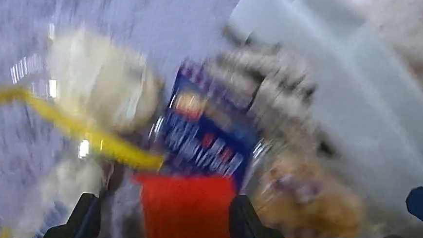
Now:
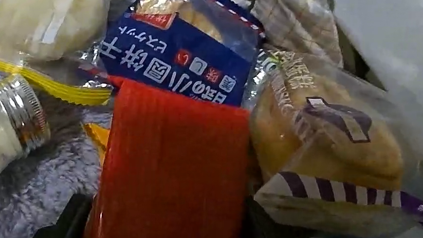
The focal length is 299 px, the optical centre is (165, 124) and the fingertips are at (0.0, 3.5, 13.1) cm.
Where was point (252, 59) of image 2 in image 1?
[253, 144]
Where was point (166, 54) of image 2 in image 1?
[197, 136]
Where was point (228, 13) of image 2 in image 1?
[236, 112]
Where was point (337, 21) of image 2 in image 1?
[313, 116]
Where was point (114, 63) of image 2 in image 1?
[163, 140]
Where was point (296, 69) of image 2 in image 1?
[282, 153]
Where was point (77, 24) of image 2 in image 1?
[145, 108]
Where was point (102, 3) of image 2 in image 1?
[155, 95]
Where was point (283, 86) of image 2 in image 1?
[274, 165]
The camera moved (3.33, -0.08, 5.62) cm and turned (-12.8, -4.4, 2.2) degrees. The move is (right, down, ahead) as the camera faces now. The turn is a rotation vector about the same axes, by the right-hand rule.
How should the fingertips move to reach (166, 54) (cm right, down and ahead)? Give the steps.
Same point in image 1: (197, 136)
Lens distortion: small
Without the rotation = (197, 136) rotated by (12.8, 4.4, -2.2) degrees = (220, 67)
Parallax in x = 220 - 166 = 54 px
Pixels from centre = 220 - 165 = 55 px
Depth = (focal length * move right - pixels from centre * move ahead) / parallax = (299 * 3.33 - 55 * 5.62) / 54 = (995.67 - 309.1) / 54 = 686.57 / 54 = 12.7 cm
Right of the camera = (x - centre x) * depth / focal length = (166 - 165) * 12.7 / 299 = 0.0 cm
Down from the camera = (y - centre y) * depth / focal length = (54 - 124) * 12.7 / 299 = -3.0 cm
Offset = (right, down, depth) - fingertips = (0.0, -3.0, 12.7) - (0.0, 3.5, 13.1) = (0.0, -6.5, -0.4) cm
Would the fingertips close on that exact spot? no
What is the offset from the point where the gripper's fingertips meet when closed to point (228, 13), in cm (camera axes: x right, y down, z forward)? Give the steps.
Same point in image 1: (236, 112)
Lens distortion: small
Without the rotation = (236, 112) rotated by (12.8, 4.4, -2.2) degrees = (262, 39)
Parallax in x = 262 - 228 = 34 px
Pixels from centre = 262 - 165 = 97 px
Depth = (focal length * move right - pixels from centre * move ahead) / parallax = (299 * 3.33 - 97 * 5.62) / 34 = (995.67 - 545.14) / 34 = 450.53 / 34 = 13.3 cm
Right of the camera ~ 3.0 cm
Down from the camera ~ -5.2 cm
Offset = (right, down, depth) - fingertips = (3.0, -5.2, 13.3) - (0.0, 3.5, 13.1) = (3.0, -8.7, 0.2) cm
Would the fingertips close on that exact spot? no
